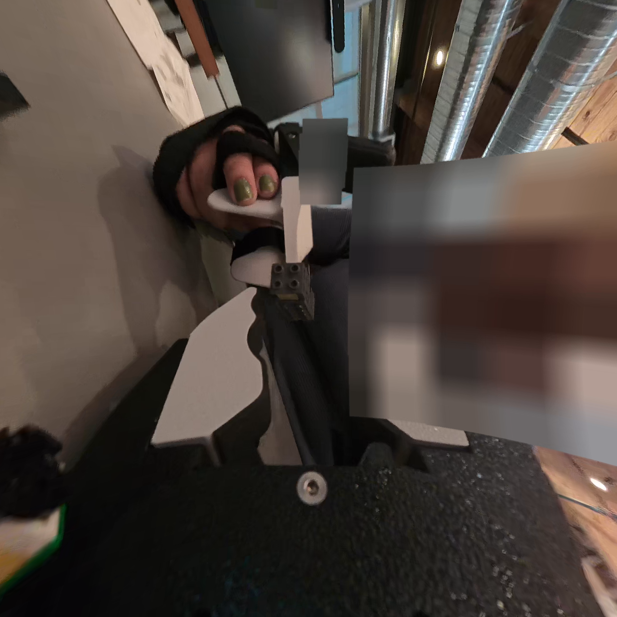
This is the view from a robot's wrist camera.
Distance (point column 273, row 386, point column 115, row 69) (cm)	33
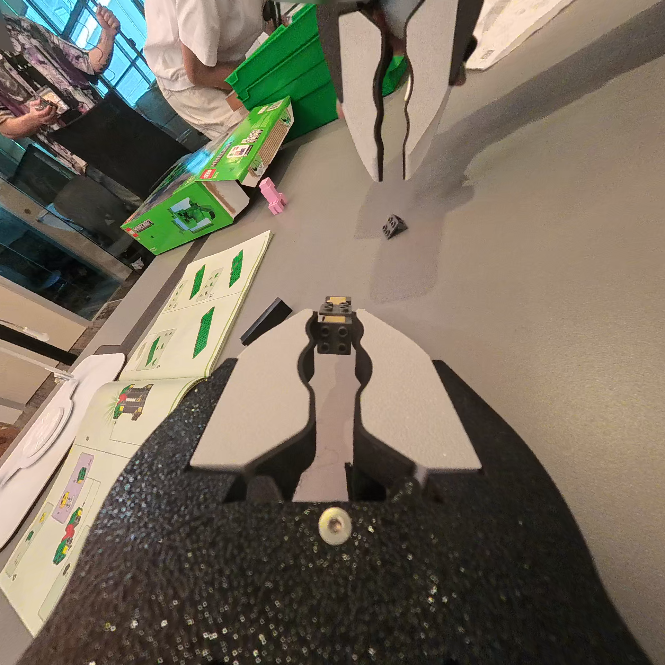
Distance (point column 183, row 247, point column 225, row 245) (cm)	16
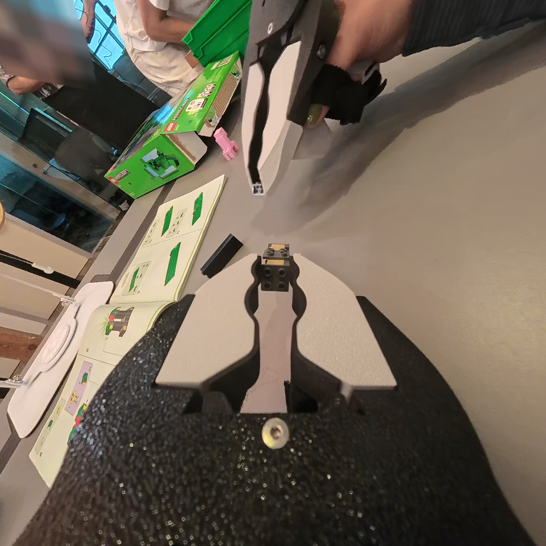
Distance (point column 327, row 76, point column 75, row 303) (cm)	51
